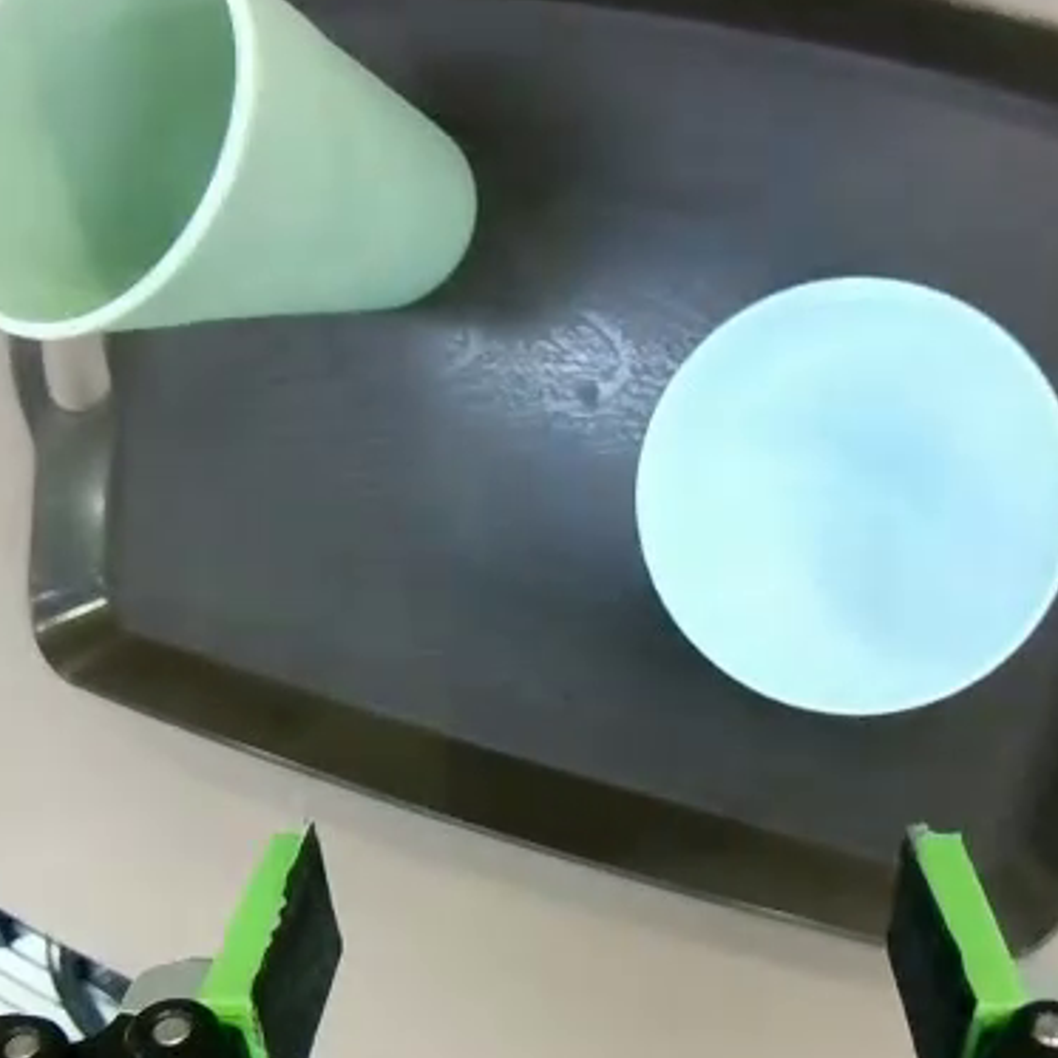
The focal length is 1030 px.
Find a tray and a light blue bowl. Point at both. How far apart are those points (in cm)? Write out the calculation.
Tray: pixel (338, 543), depth: about 34.5 cm
Light blue bowl: pixel (860, 466), depth: about 25.5 cm
Offset in the image plane: about 15.6 cm
Depth offset = 34.5 - 25.5 = 9.0 cm
Distance = sqrt(offset in the image plane^2 + depth offset^2) = sqrt(15.6^2 + 9.0^2) = 18.0 cm
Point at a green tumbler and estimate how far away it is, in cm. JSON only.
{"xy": [154, 154], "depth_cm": 24.1}
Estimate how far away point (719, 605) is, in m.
0.268
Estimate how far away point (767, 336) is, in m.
0.252
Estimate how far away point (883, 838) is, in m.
0.327
